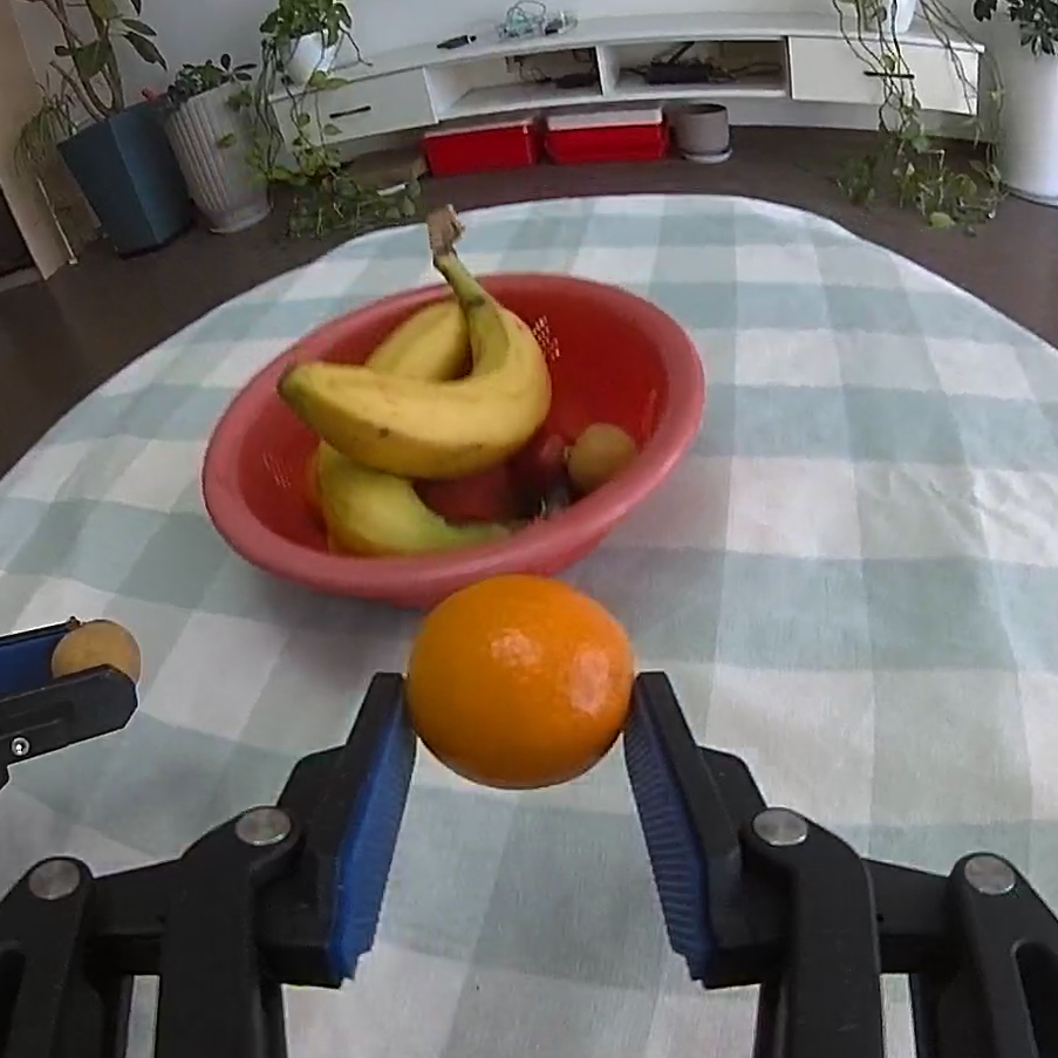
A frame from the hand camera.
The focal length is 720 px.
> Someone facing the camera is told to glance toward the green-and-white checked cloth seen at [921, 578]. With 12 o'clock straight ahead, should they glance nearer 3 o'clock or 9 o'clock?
9 o'clock
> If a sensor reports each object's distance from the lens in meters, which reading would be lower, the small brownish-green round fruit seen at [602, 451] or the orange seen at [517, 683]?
the orange
